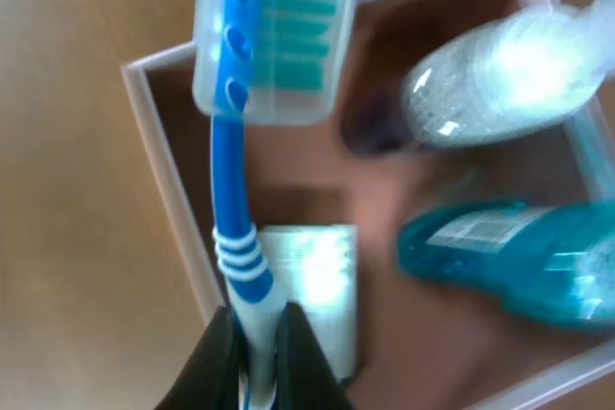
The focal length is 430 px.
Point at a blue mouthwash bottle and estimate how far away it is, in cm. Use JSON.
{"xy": [567, 260], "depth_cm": 14.9}
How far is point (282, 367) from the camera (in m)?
0.070
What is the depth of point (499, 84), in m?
0.163
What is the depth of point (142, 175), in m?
0.265
